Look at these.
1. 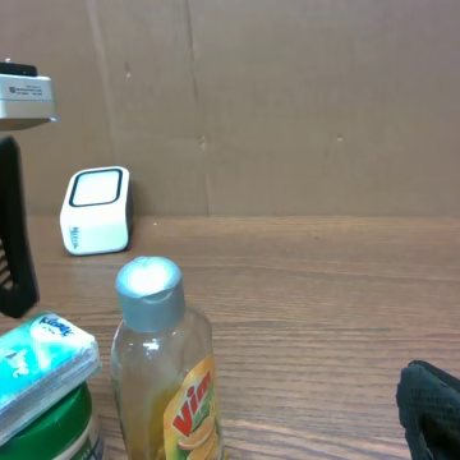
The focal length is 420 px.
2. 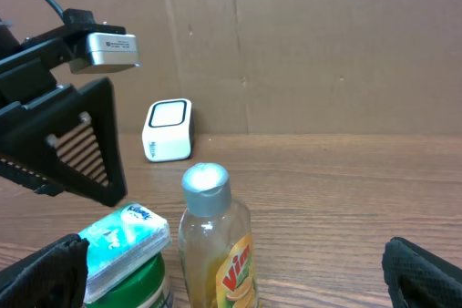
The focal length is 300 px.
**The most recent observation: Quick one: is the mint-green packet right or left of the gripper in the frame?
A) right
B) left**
B) left

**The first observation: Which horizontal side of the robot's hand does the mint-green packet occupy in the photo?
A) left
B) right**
A) left

